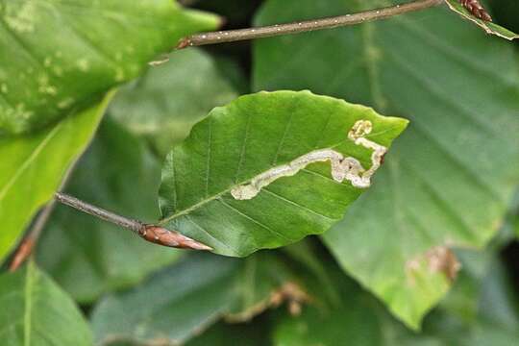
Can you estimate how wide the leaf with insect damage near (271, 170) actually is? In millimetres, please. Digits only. 38
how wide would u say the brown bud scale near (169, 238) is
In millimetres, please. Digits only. 4
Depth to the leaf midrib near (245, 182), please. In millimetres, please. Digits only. 310
